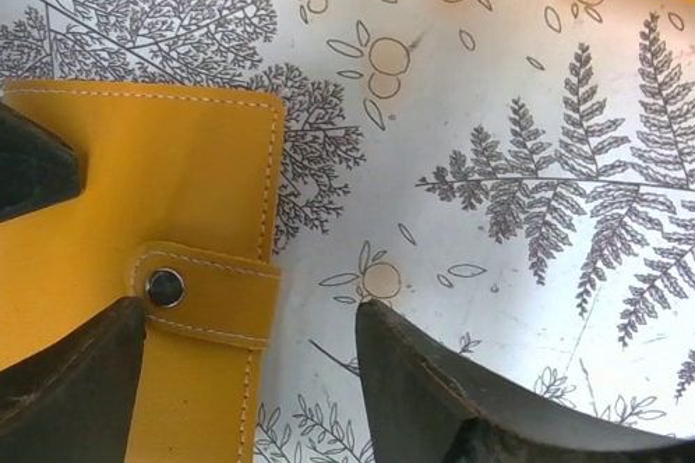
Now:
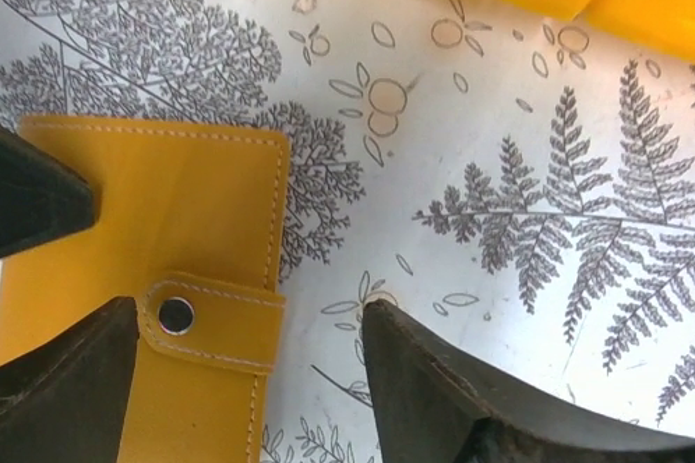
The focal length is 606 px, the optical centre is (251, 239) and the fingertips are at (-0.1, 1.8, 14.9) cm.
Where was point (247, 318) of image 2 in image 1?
[241, 291]
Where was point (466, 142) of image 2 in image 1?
[473, 104]
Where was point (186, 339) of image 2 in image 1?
[176, 312]
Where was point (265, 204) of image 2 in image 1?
[259, 171]
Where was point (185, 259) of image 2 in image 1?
[174, 228]
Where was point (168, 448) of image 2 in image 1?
[158, 426]
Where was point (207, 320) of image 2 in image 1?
[198, 292]
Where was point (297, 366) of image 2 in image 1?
[295, 340]
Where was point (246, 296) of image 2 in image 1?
[239, 267]
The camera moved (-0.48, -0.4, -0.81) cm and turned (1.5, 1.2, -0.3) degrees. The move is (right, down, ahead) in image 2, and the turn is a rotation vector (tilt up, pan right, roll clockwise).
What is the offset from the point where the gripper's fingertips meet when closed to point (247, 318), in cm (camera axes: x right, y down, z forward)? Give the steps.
Same point in image 1: (241, 291)
Lens distortion: small
With the camera's turn undone = (241, 291) rotated by (-1.5, -1.2, 0.3) degrees = (228, 307)
Shift in x = 228 − 247 = -19 px
Pixels from centre = 228 − 251 = -23 px
Depth = (focal length × move right − pixels from centre × move ahead) ÷ shift = (606 × (-0.48) − (-23) × (-0.81)) ÷ (-19) = (-290.88 − 18.63) ÷ (-19) = -309.51 ÷ (-19) = 16.3 cm
Right of the camera = (x − centre x) × depth ÷ focal length = (247 − 251) × 16.3 ÷ 606 = -0.1 cm
Down from the camera = (y − centre y) × depth ÷ focal length = (318 − 239) × 16.3 ÷ 606 = 2.1 cm
Offset = (right, down, depth) − fingertips = (-0.1, 2.1, 16.3) − (-0.1, 1.8, 14.9) = (0.0, 0.3, 1.4) cm
Would the fingertips close on that exact spot? maybe
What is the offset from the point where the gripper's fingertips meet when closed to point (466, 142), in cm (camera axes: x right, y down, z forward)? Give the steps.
Same point in image 1: (473, 104)
Lens distortion: small
With the camera's turn undone = (473, 104) rotated by (-1.5, -1.2, 0.3) degrees = (458, 123)
Shift in y = 123 − 142 = -19 px
Pixels from centre = 123 − 239 = -116 px
Depth = (focal length × move down − pixels from centre × move ahead) ÷ shift = (606 × (-0.4) − (-116) × (-0.81)) ÷ (-19) = (-242.4 − 93.96) ÷ (-19) = -336.36 ÷ (-19) = 17.7 cm
Right of the camera = (x − centre x) × depth ÷ focal length = (466 − 251) × 17.7 ÷ 606 = 6.3 cm
Down from the camera = (y − centre y) × depth ÷ focal length = (142 − 239) × 17.7 ÷ 606 = -2.8 cm
Offset = (right, down, depth) − fingertips = (6.3, -2.8, 17.7) − (-0.1, 1.8, 14.9) = (6.4, -4.6, 2.8) cm
Would the fingertips close on that exact spot? no
